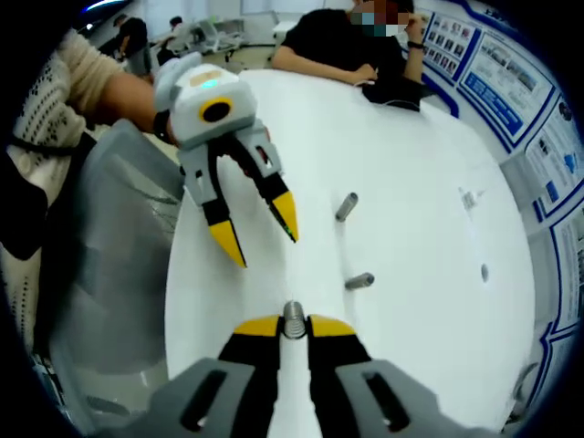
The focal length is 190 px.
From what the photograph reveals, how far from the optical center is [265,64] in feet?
6.734

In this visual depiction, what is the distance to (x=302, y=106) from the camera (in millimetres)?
385

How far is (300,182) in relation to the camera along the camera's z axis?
289 millimetres

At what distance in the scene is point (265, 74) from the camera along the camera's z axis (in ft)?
1.520

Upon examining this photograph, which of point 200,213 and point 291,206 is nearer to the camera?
point 291,206

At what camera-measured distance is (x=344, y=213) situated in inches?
9.80

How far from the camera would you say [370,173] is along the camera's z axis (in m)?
0.313

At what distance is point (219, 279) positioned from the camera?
0.219 m

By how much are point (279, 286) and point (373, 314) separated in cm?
12.9

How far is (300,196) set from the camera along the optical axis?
0.279 meters

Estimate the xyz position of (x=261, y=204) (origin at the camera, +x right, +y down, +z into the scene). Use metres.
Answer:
(-0.048, -0.029, 0.267)

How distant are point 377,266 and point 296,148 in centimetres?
23.7

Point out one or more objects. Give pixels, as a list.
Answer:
- person (347, 42)

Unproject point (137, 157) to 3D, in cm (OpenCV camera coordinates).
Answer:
(-22.3, -9.6, 19.0)

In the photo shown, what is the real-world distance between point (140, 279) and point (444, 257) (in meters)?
0.499

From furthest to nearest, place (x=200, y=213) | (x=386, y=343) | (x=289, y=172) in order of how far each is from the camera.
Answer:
(x=289, y=172) > (x=200, y=213) > (x=386, y=343)

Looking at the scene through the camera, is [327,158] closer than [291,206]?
No

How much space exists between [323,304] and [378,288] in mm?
79
